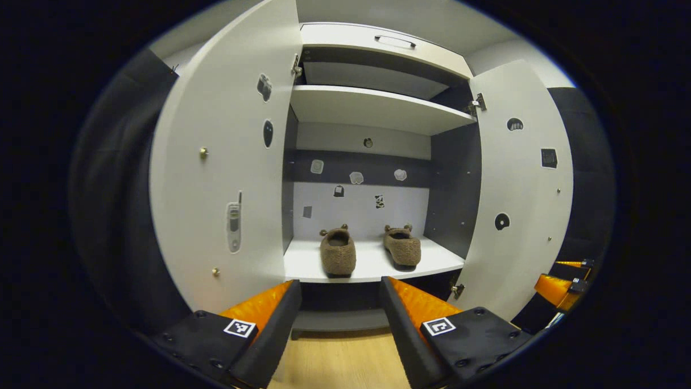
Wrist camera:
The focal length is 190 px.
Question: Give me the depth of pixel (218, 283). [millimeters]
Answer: 115 millimeters.

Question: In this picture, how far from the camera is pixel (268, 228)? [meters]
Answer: 0.28 meters.

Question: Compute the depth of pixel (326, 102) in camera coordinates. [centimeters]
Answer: 45 centimeters.

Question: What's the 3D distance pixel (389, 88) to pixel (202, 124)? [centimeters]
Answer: 73 centimeters.

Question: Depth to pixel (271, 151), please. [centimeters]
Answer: 28 centimeters.

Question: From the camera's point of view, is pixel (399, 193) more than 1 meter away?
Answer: No.

